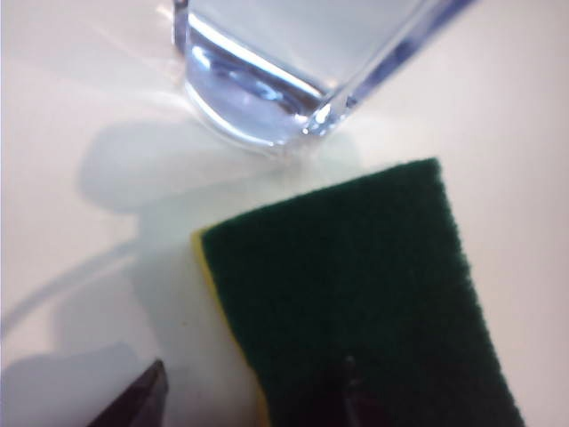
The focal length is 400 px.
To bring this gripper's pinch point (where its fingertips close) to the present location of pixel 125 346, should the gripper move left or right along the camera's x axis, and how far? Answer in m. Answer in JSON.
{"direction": "left", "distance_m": 0.036}

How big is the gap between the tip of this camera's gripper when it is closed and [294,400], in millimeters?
27

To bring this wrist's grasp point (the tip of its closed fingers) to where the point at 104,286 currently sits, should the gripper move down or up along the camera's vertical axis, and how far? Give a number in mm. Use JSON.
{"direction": "up", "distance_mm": 18}

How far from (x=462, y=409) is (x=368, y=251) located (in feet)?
0.20

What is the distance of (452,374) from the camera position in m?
0.13

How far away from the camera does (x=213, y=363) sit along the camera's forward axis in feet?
0.38

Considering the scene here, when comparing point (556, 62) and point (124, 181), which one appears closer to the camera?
point (124, 181)

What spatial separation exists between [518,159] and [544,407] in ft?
0.30

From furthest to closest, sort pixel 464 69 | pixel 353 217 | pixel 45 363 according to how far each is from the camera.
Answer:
pixel 464 69
pixel 353 217
pixel 45 363

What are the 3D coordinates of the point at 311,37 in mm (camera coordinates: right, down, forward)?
(7, -60, 138)

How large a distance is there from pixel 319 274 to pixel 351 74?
0.233ft

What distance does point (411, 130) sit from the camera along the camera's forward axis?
14.5 cm

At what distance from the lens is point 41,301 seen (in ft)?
0.35

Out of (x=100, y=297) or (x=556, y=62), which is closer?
(x=100, y=297)

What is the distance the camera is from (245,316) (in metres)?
0.12

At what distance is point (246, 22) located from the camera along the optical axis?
0.13m

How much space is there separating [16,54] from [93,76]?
2.1cm

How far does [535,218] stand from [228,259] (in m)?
0.12

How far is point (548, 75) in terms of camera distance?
0.550ft

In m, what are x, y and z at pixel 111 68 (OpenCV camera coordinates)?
(-0.053, -0.043, 0.118)

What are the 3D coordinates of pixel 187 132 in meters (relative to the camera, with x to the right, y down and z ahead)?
(-0.032, -0.025, 0.122)

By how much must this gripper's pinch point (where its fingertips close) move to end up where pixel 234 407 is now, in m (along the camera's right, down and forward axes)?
(-0.007, 0.017, 0.021)

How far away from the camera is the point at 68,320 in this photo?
4.22 inches

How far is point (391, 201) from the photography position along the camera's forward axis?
0.13m

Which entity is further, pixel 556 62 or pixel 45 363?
pixel 556 62

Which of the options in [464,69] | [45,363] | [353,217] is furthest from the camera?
[464,69]

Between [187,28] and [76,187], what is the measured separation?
5.9 cm
